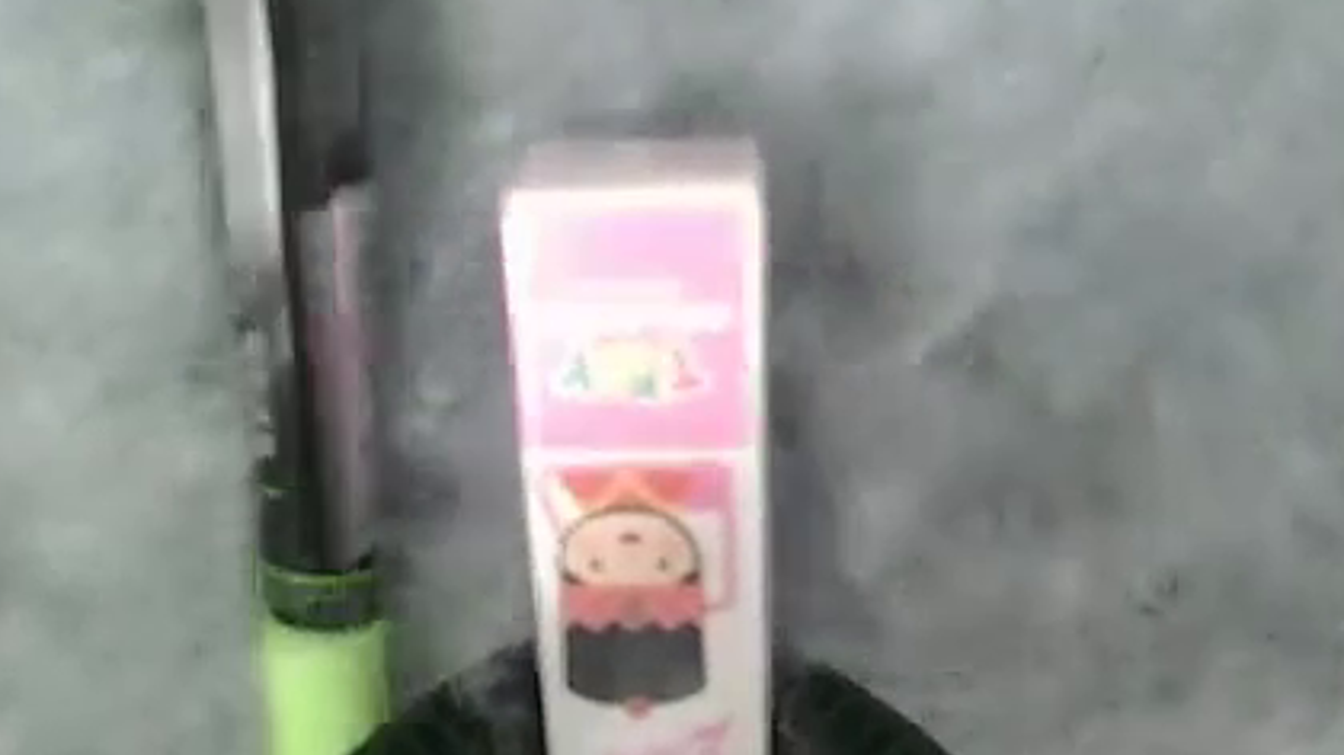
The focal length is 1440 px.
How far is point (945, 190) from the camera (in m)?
0.104
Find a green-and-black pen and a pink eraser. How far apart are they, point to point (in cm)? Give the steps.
Green-and-black pen: pixel (286, 36), depth ≈ 9.2 cm
Pink eraser: pixel (635, 241), depth ≈ 8.7 cm
Difference across the image ≈ 2.6 cm
Depth difference = 9.2 - 8.7 = 0.5 cm
Distance = sqrt(difference across the image^2 + depth difference^2) = sqrt(2.6^2 + 0.5^2) = 2.6 cm
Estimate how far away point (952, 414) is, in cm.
11.2
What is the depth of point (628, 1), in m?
0.099
